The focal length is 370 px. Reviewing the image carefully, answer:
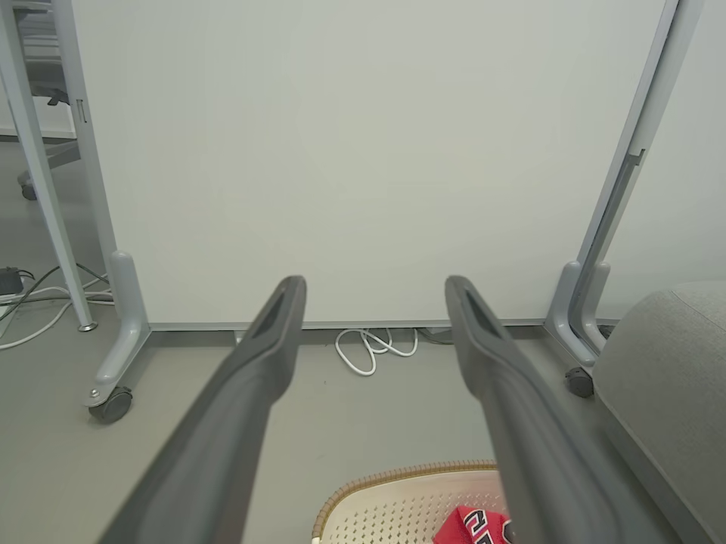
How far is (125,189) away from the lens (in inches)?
26.11

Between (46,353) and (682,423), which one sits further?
(46,353)

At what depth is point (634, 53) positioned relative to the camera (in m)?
0.611

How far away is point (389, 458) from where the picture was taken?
0.640 meters

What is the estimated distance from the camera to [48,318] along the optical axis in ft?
3.020

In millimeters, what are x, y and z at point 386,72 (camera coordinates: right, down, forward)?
(40, -334, 602)

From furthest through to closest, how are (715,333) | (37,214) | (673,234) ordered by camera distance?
(37,214) > (673,234) > (715,333)

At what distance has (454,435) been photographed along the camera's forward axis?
26.97 inches

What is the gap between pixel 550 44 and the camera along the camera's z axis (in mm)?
596

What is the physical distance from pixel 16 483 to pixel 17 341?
40.2cm

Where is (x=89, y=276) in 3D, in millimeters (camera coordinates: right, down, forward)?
(-802, 14, 1117)

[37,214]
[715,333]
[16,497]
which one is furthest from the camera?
[37,214]

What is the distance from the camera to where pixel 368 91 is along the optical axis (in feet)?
2.012

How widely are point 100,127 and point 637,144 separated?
99.5 cm

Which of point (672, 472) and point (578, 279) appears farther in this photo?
point (578, 279)

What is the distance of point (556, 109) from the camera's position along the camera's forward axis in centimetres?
65.1

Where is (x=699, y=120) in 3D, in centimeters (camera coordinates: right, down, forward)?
(68.4, -30.9, 67.6)

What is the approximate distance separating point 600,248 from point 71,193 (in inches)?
83.16

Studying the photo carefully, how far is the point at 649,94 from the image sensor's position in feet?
2.152

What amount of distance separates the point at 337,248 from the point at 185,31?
43.5 centimetres

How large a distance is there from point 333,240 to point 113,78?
1.450 ft

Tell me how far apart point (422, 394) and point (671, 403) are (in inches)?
16.77

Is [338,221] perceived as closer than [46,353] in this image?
Yes
